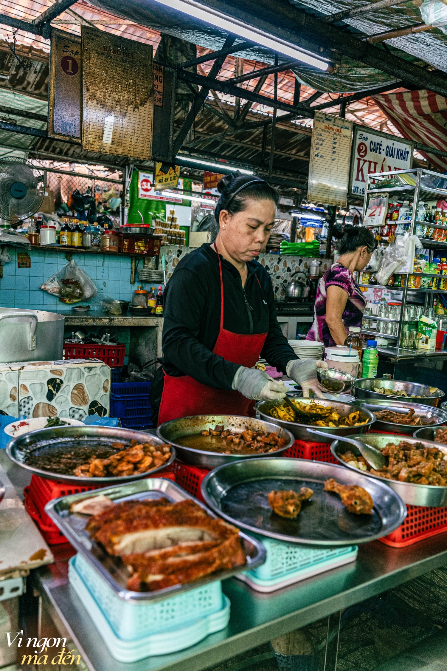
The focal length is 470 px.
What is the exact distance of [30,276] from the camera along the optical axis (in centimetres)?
562

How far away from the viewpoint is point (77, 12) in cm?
517

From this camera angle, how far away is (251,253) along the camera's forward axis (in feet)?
7.64

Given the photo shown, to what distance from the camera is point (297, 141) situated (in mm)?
9102

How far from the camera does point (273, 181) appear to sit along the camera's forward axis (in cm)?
572

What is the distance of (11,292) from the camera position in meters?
5.54

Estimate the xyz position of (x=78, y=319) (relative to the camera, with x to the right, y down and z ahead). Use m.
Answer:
(-1.65, -0.18, 5.40)

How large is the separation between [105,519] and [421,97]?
20.9ft

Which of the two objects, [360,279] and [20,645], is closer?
[20,645]

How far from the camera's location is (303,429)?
1.73 metres

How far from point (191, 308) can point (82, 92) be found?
2.69 metres

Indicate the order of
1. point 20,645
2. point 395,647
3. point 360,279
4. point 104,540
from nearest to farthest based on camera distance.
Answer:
point 104,540 → point 20,645 → point 395,647 → point 360,279

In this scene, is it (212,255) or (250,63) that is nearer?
(212,255)

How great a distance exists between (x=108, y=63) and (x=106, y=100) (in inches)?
11.3

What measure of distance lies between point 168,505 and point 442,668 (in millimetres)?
1457

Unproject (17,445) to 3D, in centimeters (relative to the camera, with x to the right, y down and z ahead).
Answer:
(-62, 33, 143)

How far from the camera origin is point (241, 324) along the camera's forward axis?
2.47 meters

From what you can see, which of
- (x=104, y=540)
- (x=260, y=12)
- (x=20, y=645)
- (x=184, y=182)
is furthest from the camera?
(x=184, y=182)

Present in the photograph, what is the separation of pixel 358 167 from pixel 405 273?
160 cm

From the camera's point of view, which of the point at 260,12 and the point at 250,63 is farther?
the point at 250,63

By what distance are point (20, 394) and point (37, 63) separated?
4903 mm

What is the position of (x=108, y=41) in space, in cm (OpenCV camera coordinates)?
(-95, -242, 389)

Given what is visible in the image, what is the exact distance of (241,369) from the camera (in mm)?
2010
